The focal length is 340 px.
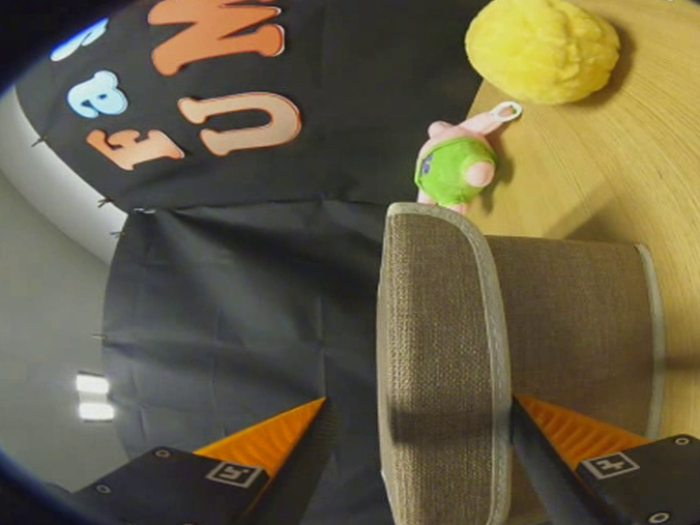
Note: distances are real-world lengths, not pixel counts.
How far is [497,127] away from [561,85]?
28.9 cm

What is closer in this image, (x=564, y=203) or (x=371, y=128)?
(x=564, y=203)

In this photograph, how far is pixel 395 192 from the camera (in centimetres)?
110.9

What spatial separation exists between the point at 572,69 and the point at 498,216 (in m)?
0.269

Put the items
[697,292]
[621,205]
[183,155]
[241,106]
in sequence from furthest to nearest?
[183,155] > [241,106] > [621,205] > [697,292]

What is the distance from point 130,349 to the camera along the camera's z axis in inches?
37.62

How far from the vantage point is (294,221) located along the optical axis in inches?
43.78

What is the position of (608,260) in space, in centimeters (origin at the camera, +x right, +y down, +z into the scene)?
(14.0, -0.4, 14.7)

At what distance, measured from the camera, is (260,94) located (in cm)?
68.9

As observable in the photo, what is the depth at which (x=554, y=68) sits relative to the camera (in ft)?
0.536

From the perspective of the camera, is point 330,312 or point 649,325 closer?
point 649,325

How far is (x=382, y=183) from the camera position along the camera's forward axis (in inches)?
41.75

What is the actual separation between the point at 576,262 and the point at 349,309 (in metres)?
0.890

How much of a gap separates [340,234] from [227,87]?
63.6 cm

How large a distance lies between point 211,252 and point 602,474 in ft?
3.775

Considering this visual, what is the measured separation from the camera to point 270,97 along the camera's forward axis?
70.3 centimetres

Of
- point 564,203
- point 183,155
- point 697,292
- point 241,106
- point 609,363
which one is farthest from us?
point 183,155

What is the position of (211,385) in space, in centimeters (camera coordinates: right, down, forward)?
(-44.9, 42.0, 93.2)

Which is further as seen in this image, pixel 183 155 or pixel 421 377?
pixel 183 155

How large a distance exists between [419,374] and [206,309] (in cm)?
102.6

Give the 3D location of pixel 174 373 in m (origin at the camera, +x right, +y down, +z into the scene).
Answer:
(-0.588, 0.386, 0.940)

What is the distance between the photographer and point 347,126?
0.812 m

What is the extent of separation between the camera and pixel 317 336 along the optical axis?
985 millimetres
